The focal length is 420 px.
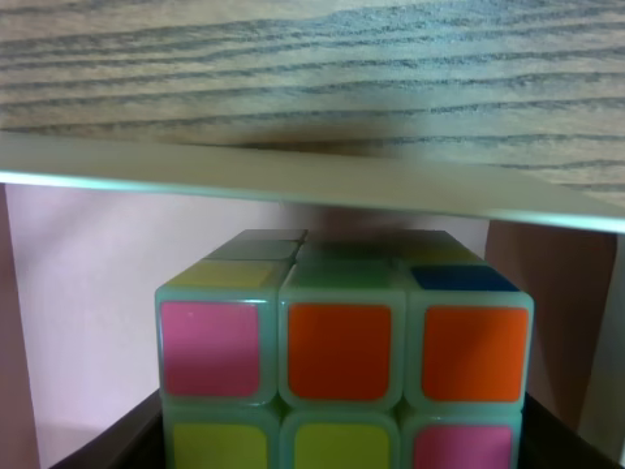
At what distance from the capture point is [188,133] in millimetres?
157

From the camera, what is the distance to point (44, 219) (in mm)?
172

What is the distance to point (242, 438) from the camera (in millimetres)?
65

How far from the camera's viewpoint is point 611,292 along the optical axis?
0.074 m

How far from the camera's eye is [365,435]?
0.063 meters

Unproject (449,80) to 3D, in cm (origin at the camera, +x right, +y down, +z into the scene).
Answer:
(4.7, -5.3, 14.2)

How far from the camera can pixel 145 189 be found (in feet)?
0.214

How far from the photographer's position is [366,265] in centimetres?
7.8

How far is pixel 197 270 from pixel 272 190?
21 millimetres

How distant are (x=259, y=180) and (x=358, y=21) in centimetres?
9.4

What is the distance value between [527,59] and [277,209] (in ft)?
0.332

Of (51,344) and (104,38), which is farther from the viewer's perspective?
(51,344)

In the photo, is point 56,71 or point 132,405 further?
point 132,405

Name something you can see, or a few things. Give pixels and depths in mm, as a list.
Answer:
- cube [341, 352]: 61 mm

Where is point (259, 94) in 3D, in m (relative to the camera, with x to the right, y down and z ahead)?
(-0.019, -0.050, 0.151)

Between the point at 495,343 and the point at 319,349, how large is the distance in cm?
2.6

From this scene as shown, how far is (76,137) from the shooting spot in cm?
16.3

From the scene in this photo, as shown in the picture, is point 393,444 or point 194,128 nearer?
point 393,444
